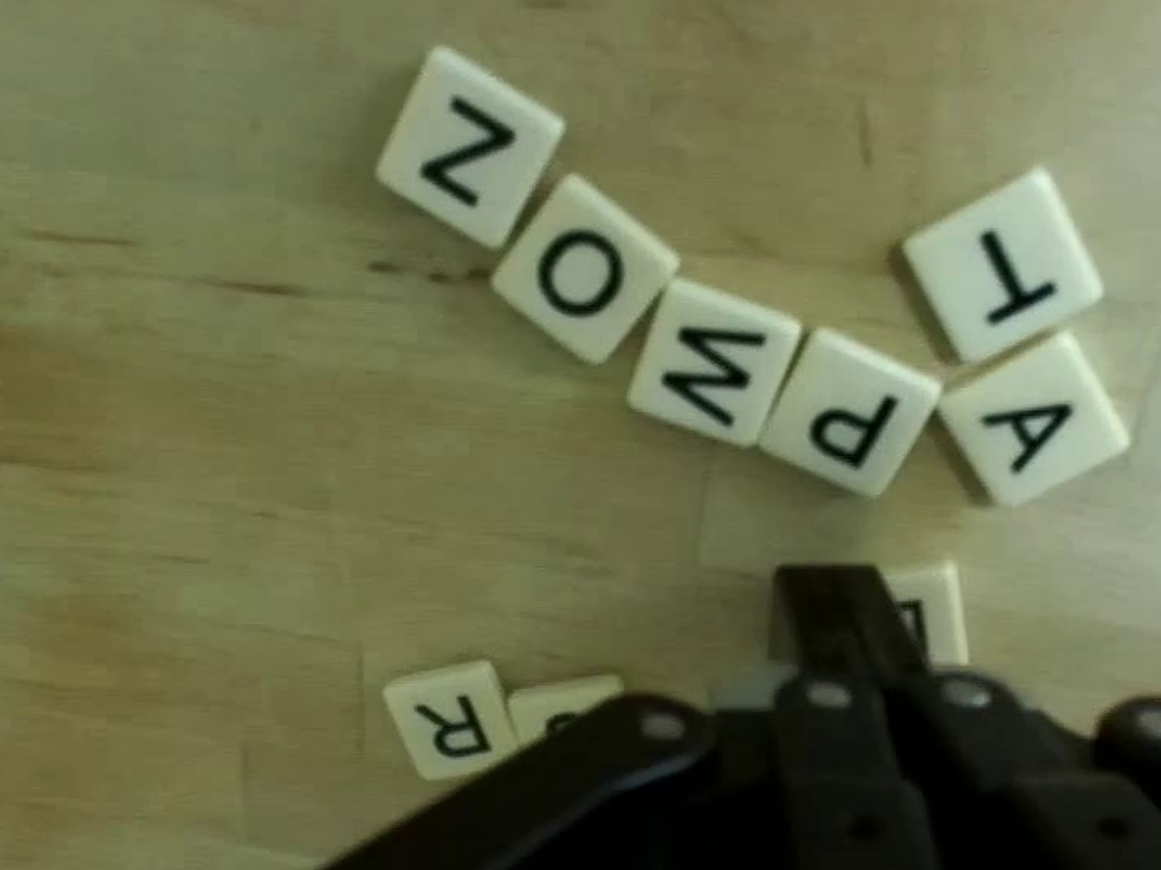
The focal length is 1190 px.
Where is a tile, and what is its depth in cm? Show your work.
Location: (479, 135)
Edge pixels: (402, 112), (537, 185)
Span in the image = sqrt((537 - 402)^2 + (185 - 112)^2) = 153 px
Physical span: about 1.9 cm
Distance from the camera = focal length * physical span / span in the image = 1190 * 1.9 / 153 = 14.8 cm
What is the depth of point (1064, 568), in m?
0.168
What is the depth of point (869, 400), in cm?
15.7
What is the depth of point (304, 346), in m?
0.170
